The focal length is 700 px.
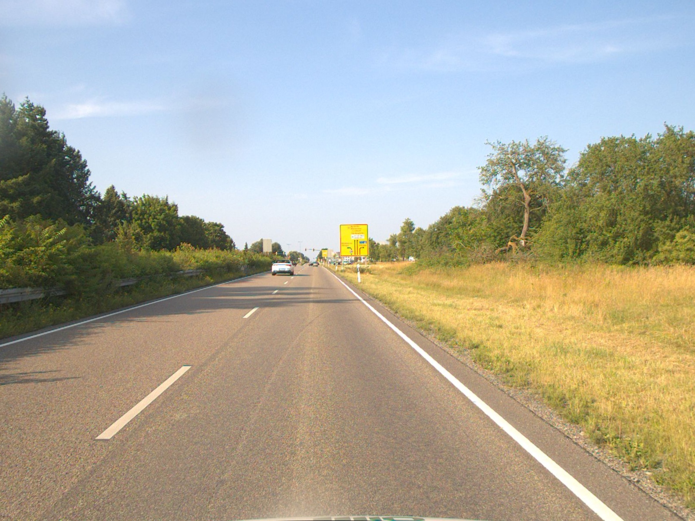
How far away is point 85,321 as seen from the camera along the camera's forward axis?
53.6 ft

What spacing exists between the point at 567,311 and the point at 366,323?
5.84m

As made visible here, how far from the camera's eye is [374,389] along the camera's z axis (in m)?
8.32

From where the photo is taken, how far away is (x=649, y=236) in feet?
136

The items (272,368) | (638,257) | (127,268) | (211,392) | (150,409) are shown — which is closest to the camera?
(150,409)

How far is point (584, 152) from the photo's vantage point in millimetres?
48883

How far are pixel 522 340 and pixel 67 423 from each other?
349 inches

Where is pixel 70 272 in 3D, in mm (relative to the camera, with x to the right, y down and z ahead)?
(-7212, 295, 18068)

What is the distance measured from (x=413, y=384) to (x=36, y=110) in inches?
2837

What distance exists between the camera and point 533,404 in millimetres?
7890

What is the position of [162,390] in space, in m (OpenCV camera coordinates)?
(-2.13, 1.42, 8.04)

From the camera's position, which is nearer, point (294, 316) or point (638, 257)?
point (294, 316)

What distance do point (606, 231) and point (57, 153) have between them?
60778mm

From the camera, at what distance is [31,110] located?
73494 millimetres

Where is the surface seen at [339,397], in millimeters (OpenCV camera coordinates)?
(-95, 1438, 7751)

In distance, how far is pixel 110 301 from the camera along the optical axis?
20070 millimetres

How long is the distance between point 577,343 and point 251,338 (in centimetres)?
598

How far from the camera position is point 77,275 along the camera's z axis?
62.1 feet

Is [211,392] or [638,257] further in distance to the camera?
[638,257]

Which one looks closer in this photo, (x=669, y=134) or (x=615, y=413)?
(x=615, y=413)

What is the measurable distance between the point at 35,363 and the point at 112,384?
2.27 metres

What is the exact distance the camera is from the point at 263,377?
9.07 meters

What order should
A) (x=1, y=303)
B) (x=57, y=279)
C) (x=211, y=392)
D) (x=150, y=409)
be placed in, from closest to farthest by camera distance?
(x=150, y=409) < (x=211, y=392) < (x=1, y=303) < (x=57, y=279)
